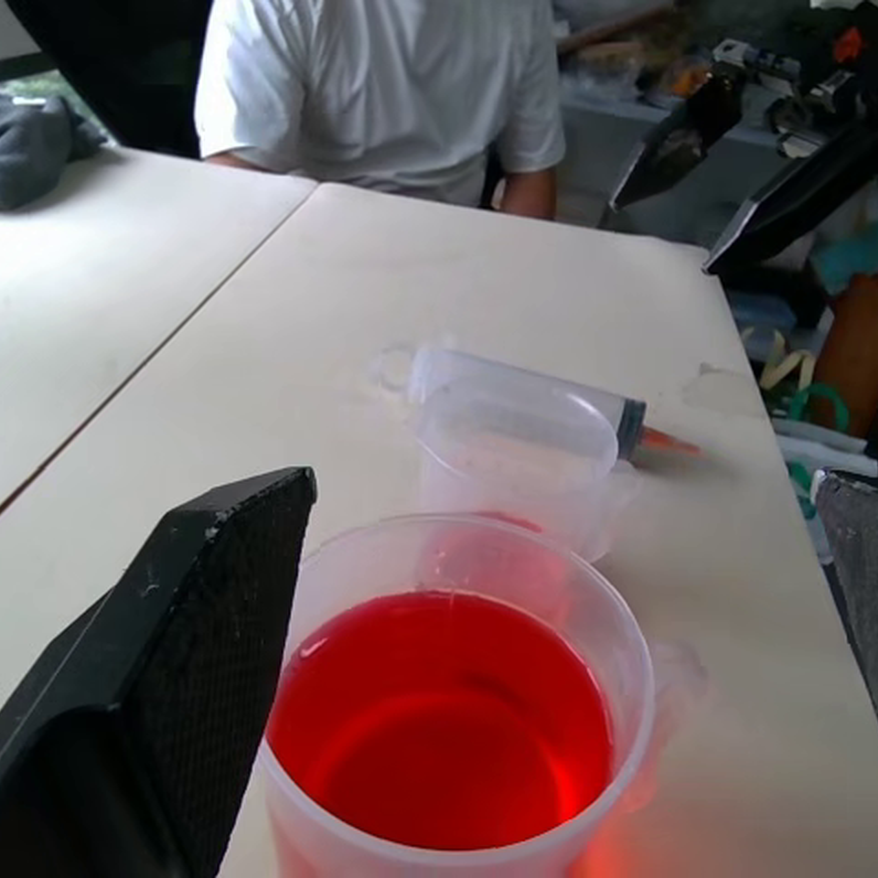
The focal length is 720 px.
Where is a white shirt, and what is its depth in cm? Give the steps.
Location: (388, 94)
Endpoints: (194, 109), (560, 109)
Size in pixels = 560 - 194 = 366 px
True size ≈ 50.8 cm
Depth = focal length · true size / size in pixels = 720 · 50.8 / 366 = 99.9 cm
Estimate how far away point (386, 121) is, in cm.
93.4
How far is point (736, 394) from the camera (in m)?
0.482
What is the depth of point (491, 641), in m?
0.217
